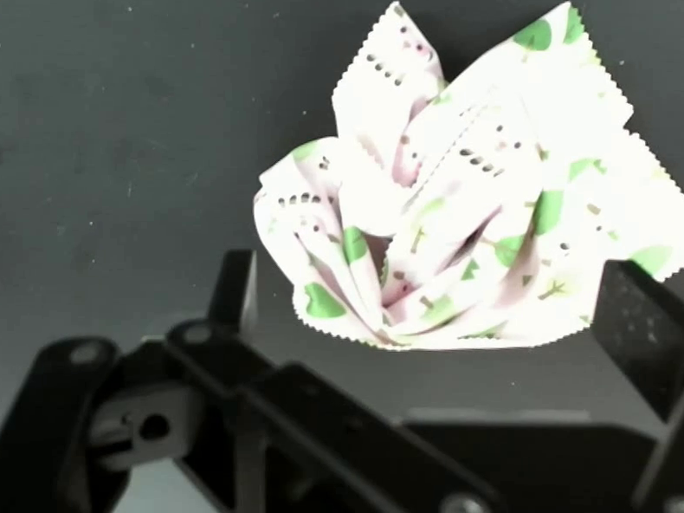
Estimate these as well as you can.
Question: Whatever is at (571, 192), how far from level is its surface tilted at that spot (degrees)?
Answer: 44

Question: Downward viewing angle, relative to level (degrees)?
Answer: 60

